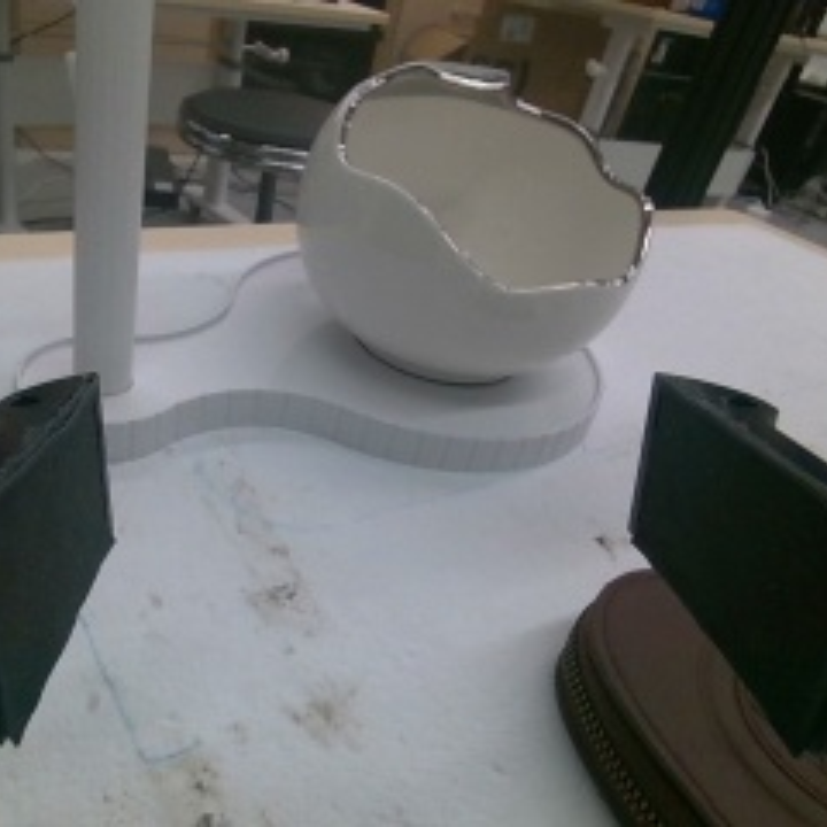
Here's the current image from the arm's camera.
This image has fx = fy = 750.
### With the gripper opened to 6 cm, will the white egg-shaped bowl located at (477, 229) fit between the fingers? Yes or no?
no

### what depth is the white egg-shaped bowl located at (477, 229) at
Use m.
0.356 m

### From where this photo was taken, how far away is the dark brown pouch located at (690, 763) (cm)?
16.0 cm

